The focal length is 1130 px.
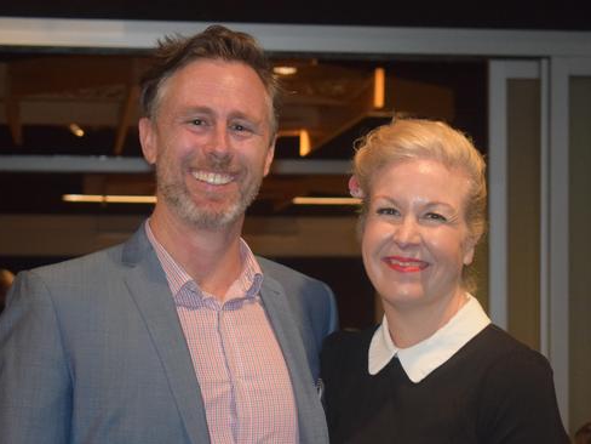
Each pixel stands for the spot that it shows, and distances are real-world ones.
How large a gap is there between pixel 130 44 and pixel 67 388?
6.97 ft

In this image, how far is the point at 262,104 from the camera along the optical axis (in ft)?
7.90

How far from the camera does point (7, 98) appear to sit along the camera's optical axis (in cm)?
517

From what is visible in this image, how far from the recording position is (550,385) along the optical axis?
6.90 feet

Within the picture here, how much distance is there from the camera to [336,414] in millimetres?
2401

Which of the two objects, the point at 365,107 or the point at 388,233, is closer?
the point at 388,233

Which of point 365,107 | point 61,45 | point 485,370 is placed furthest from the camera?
point 365,107

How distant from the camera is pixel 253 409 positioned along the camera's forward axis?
2245 mm

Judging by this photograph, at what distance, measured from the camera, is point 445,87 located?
482 centimetres

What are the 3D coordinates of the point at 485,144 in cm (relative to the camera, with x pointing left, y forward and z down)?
(-77, 459, -31)

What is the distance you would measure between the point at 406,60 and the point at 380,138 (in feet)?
6.40

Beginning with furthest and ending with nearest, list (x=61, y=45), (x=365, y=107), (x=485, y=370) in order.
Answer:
1. (x=365, y=107)
2. (x=61, y=45)
3. (x=485, y=370)

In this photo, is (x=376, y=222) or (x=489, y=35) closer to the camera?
(x=376, y=222)

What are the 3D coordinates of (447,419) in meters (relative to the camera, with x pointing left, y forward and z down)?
(-0.29, 2.14, 0.37)

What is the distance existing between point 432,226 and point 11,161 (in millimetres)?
3444

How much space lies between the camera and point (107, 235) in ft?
20.7

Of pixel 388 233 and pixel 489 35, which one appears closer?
pixel 388 233

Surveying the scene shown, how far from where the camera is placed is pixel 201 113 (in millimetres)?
2338

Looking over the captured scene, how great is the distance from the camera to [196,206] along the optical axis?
2305 millimetres

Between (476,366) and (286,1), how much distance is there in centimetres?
191

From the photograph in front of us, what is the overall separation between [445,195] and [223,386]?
1.89 feet

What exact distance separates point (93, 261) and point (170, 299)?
0.18 metres

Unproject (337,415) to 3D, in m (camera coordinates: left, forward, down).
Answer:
(-0.09, 2.39, 0.41)
